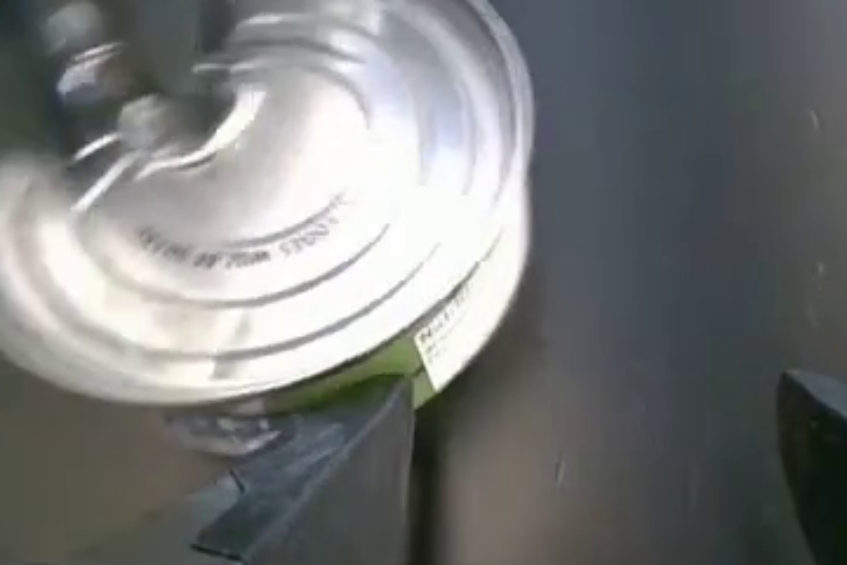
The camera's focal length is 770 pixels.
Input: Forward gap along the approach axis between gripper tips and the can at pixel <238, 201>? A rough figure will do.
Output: 2 centimeters
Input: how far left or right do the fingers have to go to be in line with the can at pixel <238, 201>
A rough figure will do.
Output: 6 centimeters to the left
